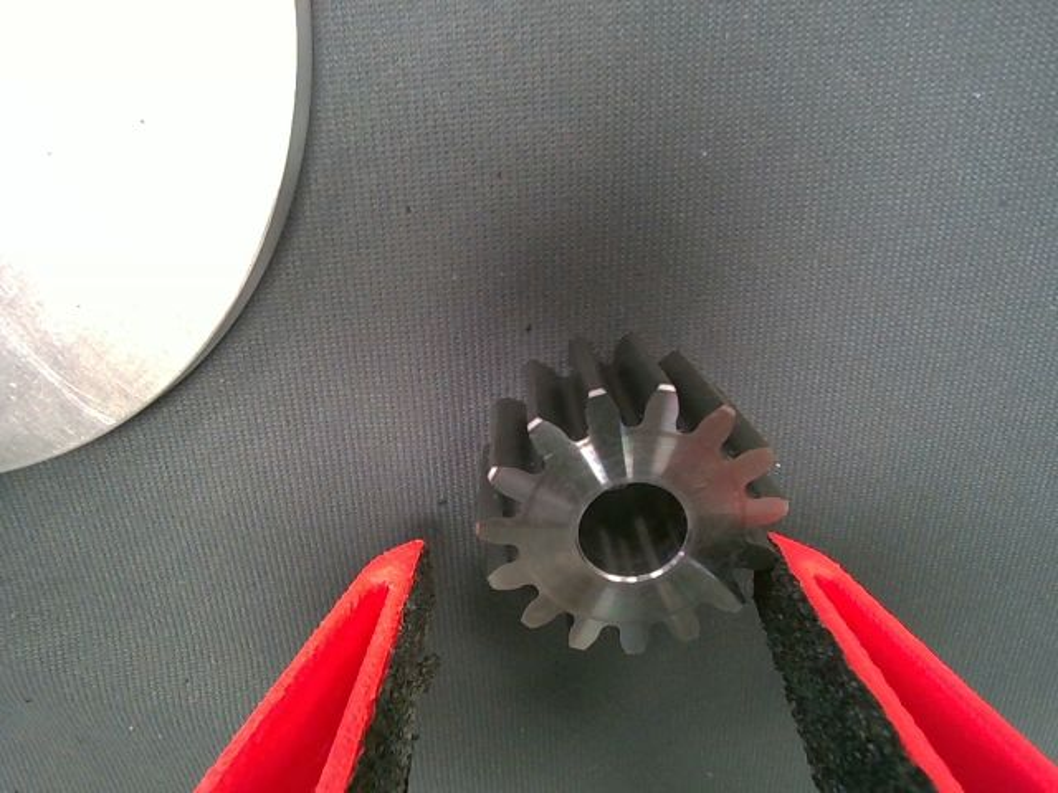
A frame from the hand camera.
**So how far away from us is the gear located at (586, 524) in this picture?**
8.9 centimetres

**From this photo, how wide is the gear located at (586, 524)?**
4.4 centimetres

